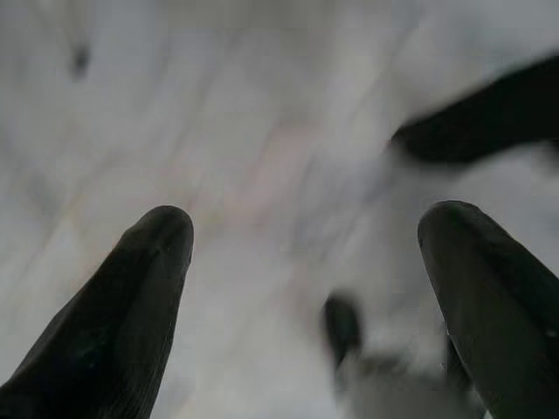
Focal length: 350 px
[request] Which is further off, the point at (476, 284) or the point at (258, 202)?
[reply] The point at (258, 202)
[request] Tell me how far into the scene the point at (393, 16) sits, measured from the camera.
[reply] 0.804m
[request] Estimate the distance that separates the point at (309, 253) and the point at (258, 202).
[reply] 0.133m
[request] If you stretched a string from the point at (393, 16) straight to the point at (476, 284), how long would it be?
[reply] 0.895m
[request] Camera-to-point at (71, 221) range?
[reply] 0.752m
